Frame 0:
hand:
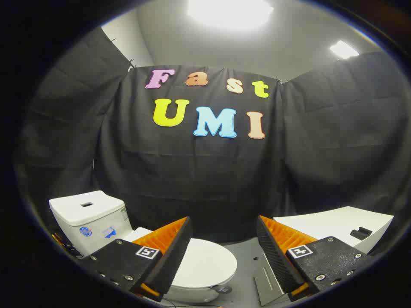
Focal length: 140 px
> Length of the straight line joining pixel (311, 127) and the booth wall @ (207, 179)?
Straight line: 101.5 cm.
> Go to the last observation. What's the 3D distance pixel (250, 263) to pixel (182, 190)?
The distance is about 82.7 cm.
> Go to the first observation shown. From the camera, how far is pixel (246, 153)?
118.0 cm.
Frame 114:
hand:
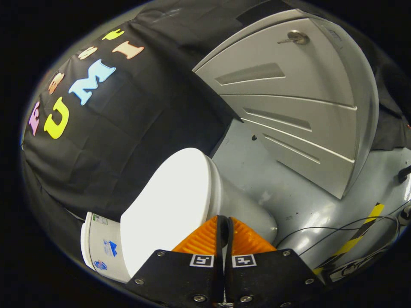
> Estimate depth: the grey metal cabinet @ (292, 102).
I'd say 15.5 cm.
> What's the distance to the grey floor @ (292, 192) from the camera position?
The depth is 42.0 cm.
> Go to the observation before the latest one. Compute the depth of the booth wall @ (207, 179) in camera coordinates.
About 109.5 cm from the camera.
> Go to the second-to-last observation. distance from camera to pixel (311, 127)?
It's 90.6 cm away.
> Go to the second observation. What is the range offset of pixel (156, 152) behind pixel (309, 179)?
Looks like 60.8 cm.
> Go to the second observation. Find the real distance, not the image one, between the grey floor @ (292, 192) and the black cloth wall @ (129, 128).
It's about 99.1 cm.
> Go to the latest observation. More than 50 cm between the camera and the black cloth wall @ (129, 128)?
yes
